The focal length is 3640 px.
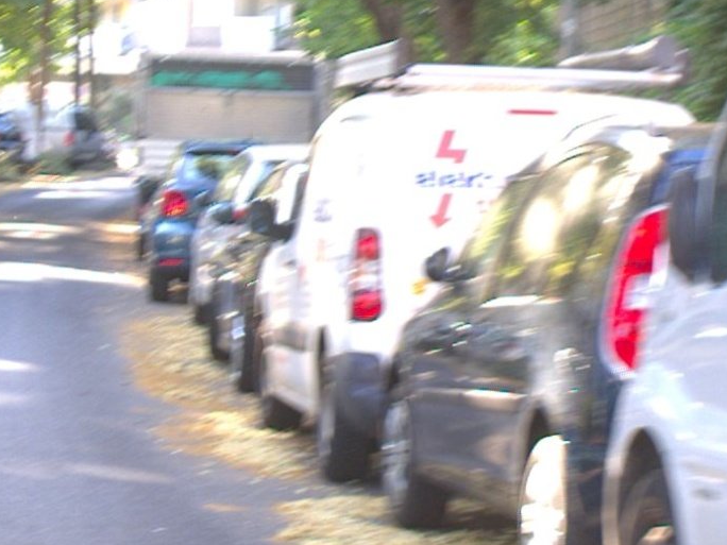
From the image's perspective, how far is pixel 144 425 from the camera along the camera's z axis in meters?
20.0

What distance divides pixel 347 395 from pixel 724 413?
736 cm

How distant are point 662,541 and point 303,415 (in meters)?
8.91

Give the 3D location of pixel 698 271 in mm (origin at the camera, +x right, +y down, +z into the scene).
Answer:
(855, -3, 9333)

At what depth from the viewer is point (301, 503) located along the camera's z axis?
16.1 m

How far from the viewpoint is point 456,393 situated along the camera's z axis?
13946 mm

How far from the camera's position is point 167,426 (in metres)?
20.0

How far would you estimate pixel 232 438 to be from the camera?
19310 millimetres

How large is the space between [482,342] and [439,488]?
0.90 metres

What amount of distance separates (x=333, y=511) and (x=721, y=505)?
21.3 ft

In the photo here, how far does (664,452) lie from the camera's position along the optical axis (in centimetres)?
994

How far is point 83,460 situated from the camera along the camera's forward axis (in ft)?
58.5

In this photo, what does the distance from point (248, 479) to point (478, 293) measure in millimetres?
3531

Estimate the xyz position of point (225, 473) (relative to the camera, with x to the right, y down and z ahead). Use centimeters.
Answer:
(-66, 95, 1741)

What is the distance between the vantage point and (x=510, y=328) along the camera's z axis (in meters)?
13.0

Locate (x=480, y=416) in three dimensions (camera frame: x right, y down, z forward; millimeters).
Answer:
(427, 522, 13287)

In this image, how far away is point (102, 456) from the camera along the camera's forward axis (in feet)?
59.4
